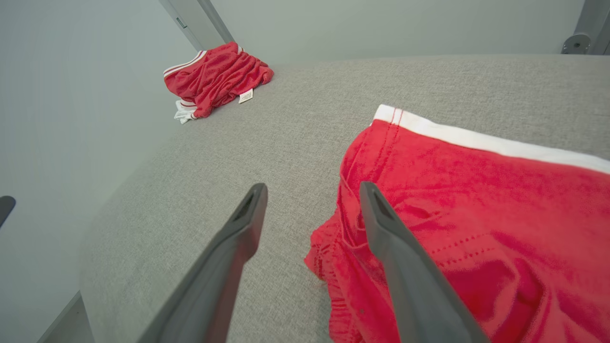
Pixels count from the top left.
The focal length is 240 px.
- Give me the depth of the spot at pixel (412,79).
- approx. 261 mm
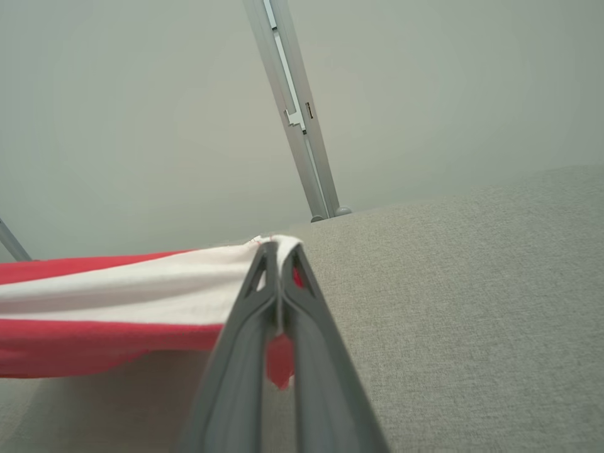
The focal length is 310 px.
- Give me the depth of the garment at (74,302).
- approx. 116 mm
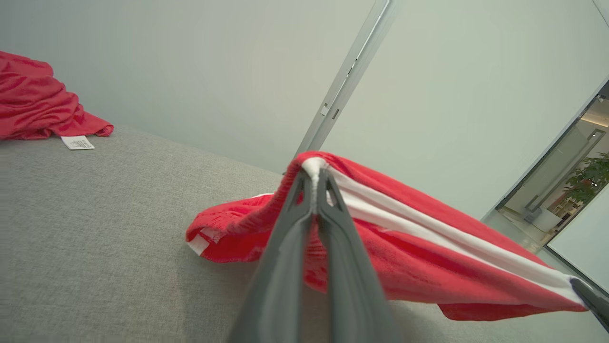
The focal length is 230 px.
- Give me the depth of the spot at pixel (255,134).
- approx. 723 mm
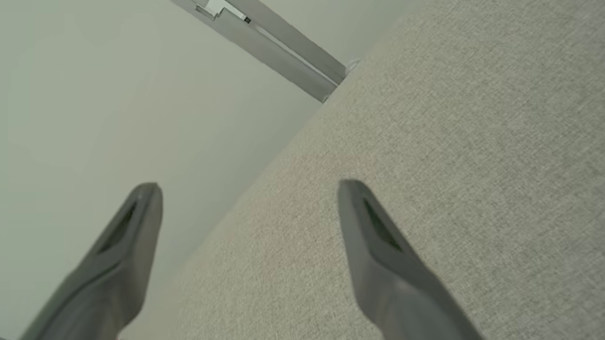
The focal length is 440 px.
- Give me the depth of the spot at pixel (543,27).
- approx. 261 mm
